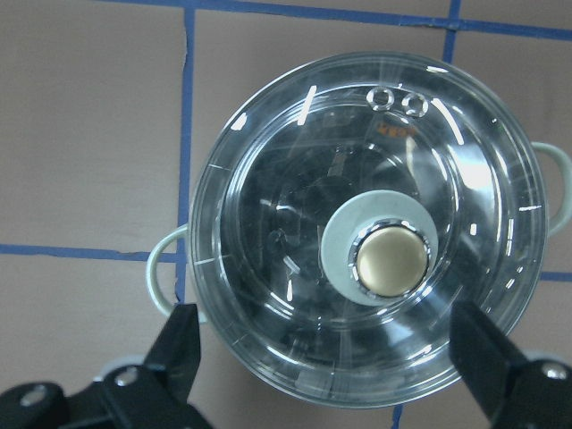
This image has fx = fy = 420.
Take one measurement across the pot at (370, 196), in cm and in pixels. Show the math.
Real size: about 24.1 cm
Opposite edges: (288, 392), (449, 64)
Size in the image = sqrt((449 - 288)^2 + (392 - 64)^2) = 365 px
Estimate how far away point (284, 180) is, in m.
0.346
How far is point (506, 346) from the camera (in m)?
0.113
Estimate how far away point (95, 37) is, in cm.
37.6
